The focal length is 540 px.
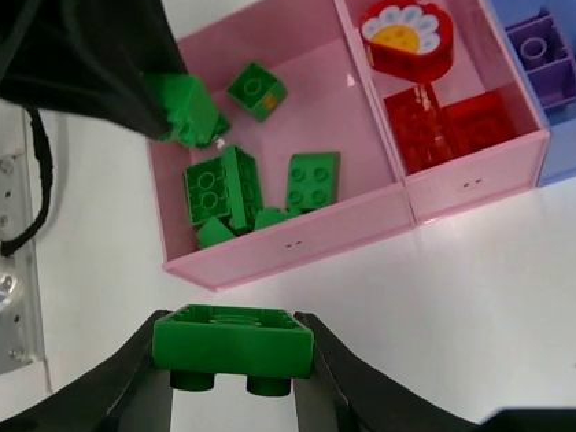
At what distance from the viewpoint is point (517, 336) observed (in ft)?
1.050

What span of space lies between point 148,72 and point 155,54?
15mm

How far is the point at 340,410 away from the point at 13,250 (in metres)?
0.429

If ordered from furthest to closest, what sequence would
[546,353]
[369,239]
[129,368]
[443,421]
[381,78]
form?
[381,78] → [369,239] → [546,353] → [129,368] → [443,421]

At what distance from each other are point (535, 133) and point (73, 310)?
0.347m

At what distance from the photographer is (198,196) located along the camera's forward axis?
38.6 centimetres

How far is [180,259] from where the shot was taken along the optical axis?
0.320 metres

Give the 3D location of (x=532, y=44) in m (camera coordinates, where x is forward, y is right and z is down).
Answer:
(0.331, 0.142, -0.100)

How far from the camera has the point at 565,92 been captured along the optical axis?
32.7 centimetres

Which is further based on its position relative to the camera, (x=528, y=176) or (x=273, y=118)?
(x=273, y=118)

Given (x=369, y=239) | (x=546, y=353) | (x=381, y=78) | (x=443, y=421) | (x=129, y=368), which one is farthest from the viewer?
(x=381, y=78)

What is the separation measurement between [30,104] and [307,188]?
189mm

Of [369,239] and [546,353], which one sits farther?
[369,239]

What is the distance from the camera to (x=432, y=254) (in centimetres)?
35.1

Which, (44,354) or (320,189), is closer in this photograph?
(320,189)

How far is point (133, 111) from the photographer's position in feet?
0.806

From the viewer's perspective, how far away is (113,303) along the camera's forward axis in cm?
41.1

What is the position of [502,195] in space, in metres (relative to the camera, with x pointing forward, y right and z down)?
(0.343, 0.131, -0.012)

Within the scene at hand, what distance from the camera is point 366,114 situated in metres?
0.393

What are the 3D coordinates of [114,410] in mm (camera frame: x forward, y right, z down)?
(78, -26, 29)

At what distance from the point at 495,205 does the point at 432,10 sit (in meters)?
0.134

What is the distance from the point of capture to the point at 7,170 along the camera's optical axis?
1.576 ft
